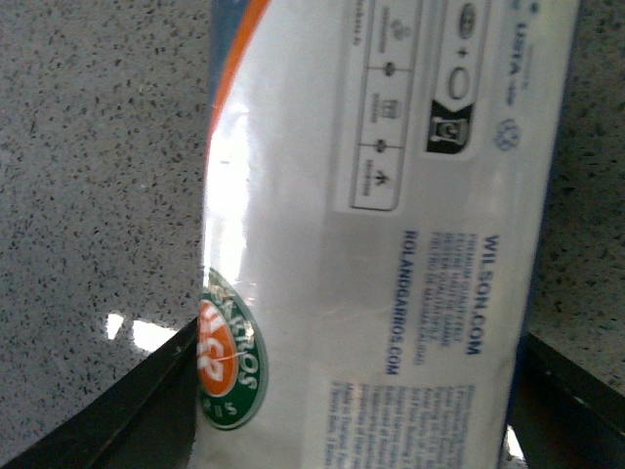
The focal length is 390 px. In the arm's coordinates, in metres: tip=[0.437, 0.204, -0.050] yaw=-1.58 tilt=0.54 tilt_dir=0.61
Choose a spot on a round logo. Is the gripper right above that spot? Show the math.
Round logo: pixel (232, 362)
Spot straight below the gripper: (343, 326)
Gap right in the image ≈ -0.013 m
Gap up in the image ≈ 0.002 m
Image right, in the arm's axes = (cos(yaw), sin(yaw)) = (cos(-1.58), sin(-1.58)) = (-0.009, -1.000)
Image up, in the arm's axes = (-sin(yaw), cos(yaw)) = (1.000, -0.009)
Move = gap right * image right + gap up * image up = -0.013 * (-0.009, -1.000) + 0.002 * (1.000, -0.009) = (0.002, 0.013) m
Target = tip + move = (0.437, 0.204) + (0.002, 0.013) = (0.439, 0.217) m
Distance to move = sqrt(0.002^2 + 0.013^2) = 0.013 m
Lined up (within 0.02 m)? 0.013 < 0.02, so yes
